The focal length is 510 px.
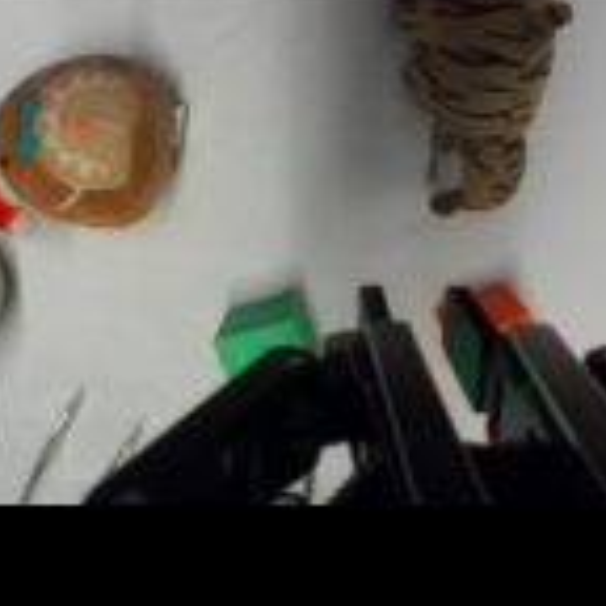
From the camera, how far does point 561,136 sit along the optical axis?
12.80 inches

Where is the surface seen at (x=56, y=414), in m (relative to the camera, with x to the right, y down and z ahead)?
(-0.196, 0.088, 0.424)

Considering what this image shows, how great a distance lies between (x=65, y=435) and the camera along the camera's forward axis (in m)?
0.431

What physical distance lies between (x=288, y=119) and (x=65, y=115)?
0.447 feet

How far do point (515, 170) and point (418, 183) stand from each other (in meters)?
0.075

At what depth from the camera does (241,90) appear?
1.069 ft

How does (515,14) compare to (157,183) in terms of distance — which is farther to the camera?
(157,183)

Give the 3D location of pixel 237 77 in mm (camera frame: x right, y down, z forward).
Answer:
(-43, -149, 323)

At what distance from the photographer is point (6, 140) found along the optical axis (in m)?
0.276

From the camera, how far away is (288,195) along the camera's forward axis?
0.350 meters

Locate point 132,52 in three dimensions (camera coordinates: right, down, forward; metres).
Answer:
(-0.112, -0.164, 0.320)

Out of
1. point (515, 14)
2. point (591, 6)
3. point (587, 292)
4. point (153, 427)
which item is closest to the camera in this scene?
point (515, 14)

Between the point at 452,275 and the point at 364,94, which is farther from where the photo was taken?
the point at 452,275

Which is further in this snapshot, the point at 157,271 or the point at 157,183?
the point at 157,271

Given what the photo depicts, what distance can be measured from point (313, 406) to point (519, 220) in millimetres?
290

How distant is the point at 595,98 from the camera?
315mm

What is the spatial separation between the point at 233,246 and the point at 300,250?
0.159ft

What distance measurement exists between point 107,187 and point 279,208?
11.9 centimetres

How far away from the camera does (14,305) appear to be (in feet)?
1.281

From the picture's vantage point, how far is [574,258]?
35.4 cm

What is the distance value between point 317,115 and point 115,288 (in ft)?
0.638

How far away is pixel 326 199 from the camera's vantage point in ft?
1.146

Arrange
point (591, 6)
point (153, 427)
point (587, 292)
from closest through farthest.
point (591, 6)
point (587, 292)
point (153, 427)
